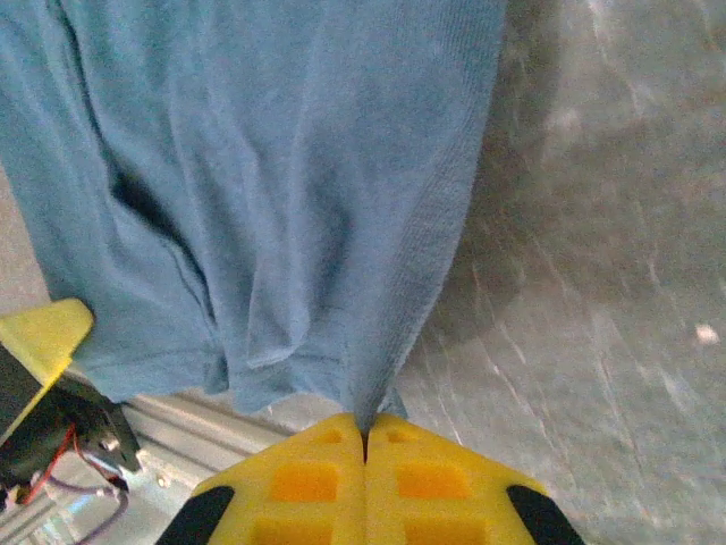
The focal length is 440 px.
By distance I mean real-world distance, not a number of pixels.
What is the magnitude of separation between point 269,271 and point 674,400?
0.119 meters

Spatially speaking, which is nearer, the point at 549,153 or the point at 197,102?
the point at 549,153

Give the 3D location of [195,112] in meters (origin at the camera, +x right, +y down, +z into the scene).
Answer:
(-0.056, -0.051, 0.144)

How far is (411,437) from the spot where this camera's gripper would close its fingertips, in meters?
0.016

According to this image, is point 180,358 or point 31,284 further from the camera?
point 31,284

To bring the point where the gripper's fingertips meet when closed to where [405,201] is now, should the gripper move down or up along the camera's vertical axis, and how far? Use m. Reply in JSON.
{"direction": "up", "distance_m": 0.052}

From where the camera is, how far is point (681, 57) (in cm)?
7.9

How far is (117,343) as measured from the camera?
216mm

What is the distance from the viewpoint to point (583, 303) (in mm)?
107

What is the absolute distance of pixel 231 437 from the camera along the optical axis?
0.237m

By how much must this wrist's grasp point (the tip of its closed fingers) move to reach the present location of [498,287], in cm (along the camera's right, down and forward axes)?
(3.4, -3.0, 2.5)

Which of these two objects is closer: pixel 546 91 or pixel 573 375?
pixel 546 91

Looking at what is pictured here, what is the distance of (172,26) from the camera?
13.7cm

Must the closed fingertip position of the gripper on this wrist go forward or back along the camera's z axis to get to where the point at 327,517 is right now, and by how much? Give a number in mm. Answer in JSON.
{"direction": "back", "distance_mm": 36}

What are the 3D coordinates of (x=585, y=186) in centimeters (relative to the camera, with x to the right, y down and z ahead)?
(4.8, -1.8, 9.6)

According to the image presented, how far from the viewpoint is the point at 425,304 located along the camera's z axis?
103mm

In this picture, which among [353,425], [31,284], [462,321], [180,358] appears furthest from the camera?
[31,284]

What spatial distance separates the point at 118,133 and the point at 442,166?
0.420 feet

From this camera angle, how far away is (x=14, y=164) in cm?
21.1

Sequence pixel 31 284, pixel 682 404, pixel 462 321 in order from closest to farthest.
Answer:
pixel 682 404 < pixel 462 321 < pixel 31 284

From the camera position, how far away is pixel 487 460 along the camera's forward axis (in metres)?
0.071

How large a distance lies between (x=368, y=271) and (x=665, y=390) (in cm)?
8.0

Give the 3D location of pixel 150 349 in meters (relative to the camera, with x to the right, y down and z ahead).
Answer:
(-0.103, 0.038, 0.209)

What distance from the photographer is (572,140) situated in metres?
0.094

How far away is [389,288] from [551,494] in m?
0.091

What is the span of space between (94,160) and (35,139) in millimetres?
52
